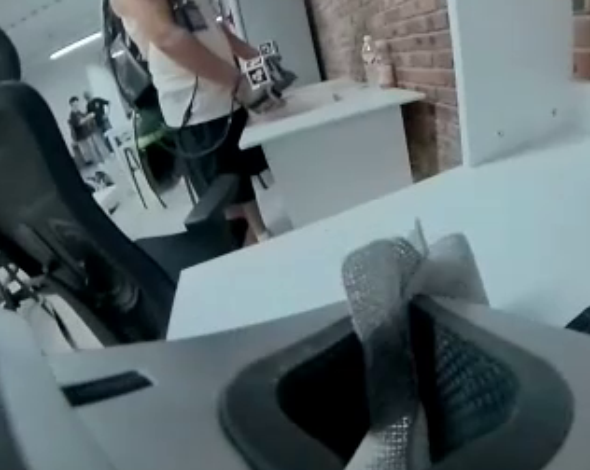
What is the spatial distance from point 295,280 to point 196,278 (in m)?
0.116

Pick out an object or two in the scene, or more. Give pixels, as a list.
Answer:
- cloth [379, 366]

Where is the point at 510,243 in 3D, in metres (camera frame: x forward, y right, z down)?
(0.192, 0.173, 0.016)

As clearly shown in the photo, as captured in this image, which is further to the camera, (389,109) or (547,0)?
(389,109)

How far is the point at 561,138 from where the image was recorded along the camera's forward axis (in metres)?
0.271

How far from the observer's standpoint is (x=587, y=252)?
0.480 feet

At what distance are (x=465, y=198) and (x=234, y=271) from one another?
25.0cm

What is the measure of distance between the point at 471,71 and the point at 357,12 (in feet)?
3.994

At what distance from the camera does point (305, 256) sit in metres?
0.285

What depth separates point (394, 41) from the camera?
0.870m

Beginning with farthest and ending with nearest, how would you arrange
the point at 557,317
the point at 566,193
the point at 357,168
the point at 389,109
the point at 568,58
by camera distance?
the point at 357,168 > the point at 389,109 > the point at 568,58 > the point at 566,193 > the point at 557,317

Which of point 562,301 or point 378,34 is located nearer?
point 562,301

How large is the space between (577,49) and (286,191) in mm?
859

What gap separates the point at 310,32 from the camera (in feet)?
6.796

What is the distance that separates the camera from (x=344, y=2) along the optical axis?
1.196 m

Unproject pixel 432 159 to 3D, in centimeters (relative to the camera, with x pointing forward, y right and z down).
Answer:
(97.6, 51.5, -28.2)

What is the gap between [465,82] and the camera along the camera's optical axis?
243mm

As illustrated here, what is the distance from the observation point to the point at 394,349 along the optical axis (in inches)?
3.81
